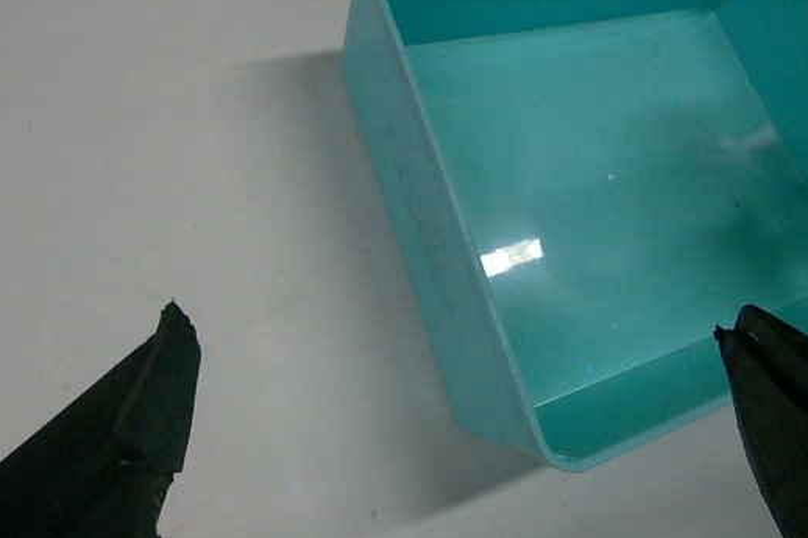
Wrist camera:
[request] I need the distance between the fingertips and the turquoise box.
A) 6 centimetres B) 34 centimetres C) 19 centimetres D) 10 centimetres
[reply] B
